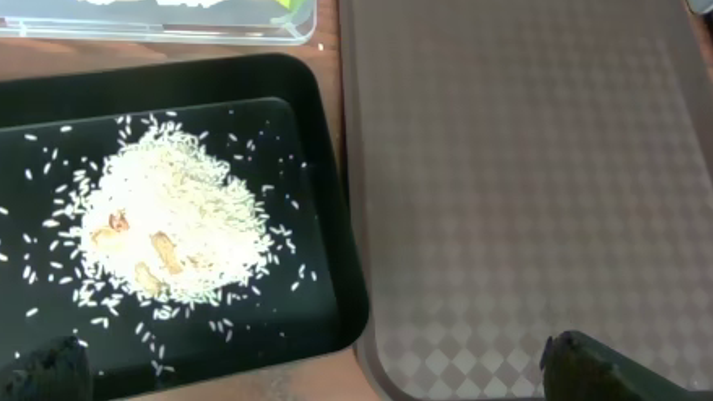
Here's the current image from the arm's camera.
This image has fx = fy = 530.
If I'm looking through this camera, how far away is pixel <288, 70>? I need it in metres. 0.336 m
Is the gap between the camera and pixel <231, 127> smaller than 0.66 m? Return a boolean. True
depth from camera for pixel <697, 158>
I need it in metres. 0.421 m
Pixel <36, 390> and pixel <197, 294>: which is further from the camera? Pixel <197, 294>
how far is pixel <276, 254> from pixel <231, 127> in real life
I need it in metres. 0.091 m
